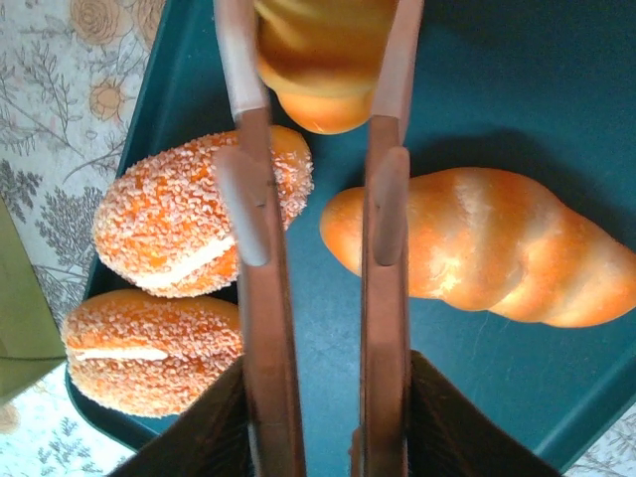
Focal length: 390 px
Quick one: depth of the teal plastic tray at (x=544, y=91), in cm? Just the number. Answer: 15.6
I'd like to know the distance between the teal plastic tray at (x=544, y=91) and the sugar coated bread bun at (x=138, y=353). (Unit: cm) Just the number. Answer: 20.4
